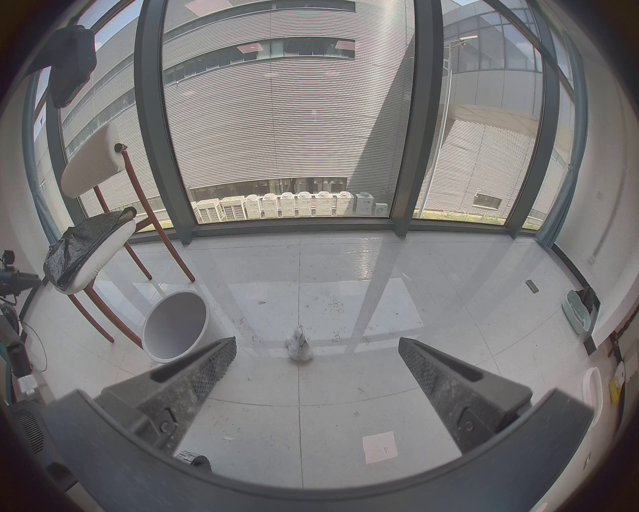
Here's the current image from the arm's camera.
the spot at <423, 152> vs the spot at <297, 354>, which is further away
Reply in plain English.
Between the spot at <297, 354> and the spot at <423, 152>, the one that lies farther from the camera is the spot at <423, 152>.
How far does the spot at <289, 159> lie from the point of view of this shot? Roughly is fine. Reply in plain English.
The spot at <289, 159> lies at roughly 900mm from the camera.
Any idea how far the spot at <289, 159> is from the spot at <297, 354>? Roughly is fine. Reply in plain English.
The direct distance between the spot at <289, 159> and the spot at <297, 354> works out to 959mm.
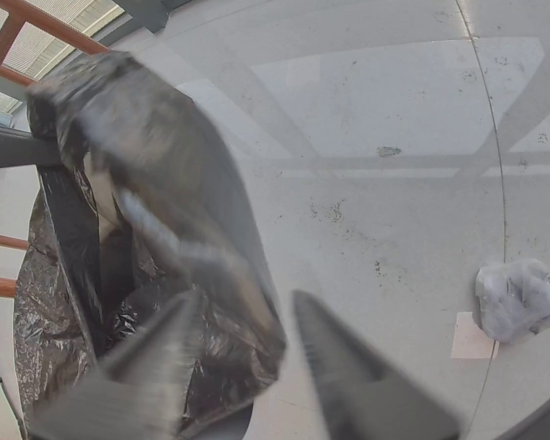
the spot at <389, 209> vs the spot at <290, 34>, which is further away
Reply in plain English.
Between the spot at <290, 34> and the spot at <389, 209>, the one that lies farther from the camera is the spot at <290, 34>.
How far does the spot at <460, 318> lie from the point of view of this shot? Roughly is fine. Reply in plain English.
The spot at <460, 318> lies at roughly 295mm from the camera.
Any idea how far the spot at <290, 34> is from the spot at <218, 43>? Roughly is fine. Reply in plain English.
The direct distance between the spot at <290, 34> and the spot at <218, 43> works out to 189mm.
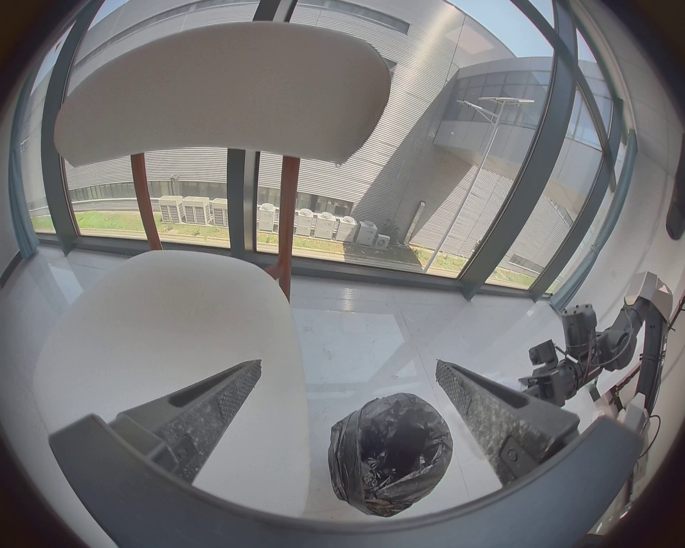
the spot at <277, 432> vs the spot at <356, 295>, which is further away
Reply in plain English.
Between the spot at <356, 295> and the spot at <277, 432>, the one that lies farther from the camera is the spot at <356, 295>.
How far does the spot at <465, 269> lie from the point of view of this shot? Roughly is fine. Reply in plain English.
The spot at <465, 269> lies at roughly 1226mm from the camera.
Any idea how far the spot at <465, 269> is from the spot at <237, 267>? Roughly is fine. Reply in plain English.
The direct distance between the spot at <465, 269> and the spot at <237, 267> works out to 1443mm.
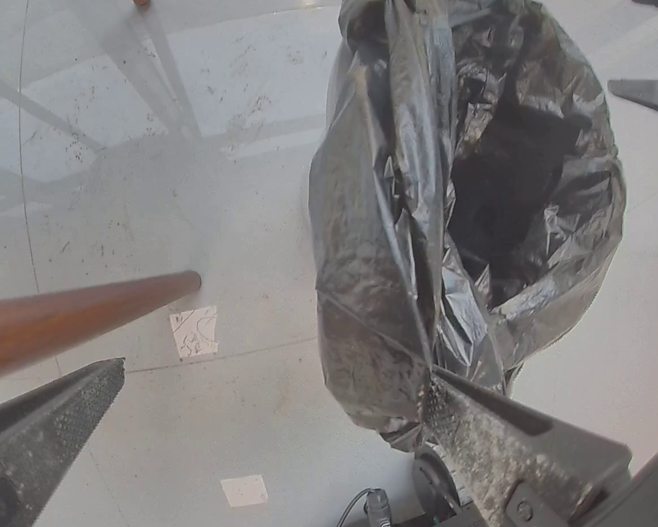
How far does the spot at <56, 284> lie from the point of view of this shot? Roughly is fine. Reply in plain English.
The spot at <56, 284> lies at roughly 290mm from the camera.
Any idea how far the spot at <56, 284> is from the spot at <177, 252>? Roughly is fine. Reply in plain English.
The direct distance between the spot at <56, 284> and the spot at <177, 252> works out to 186mm.
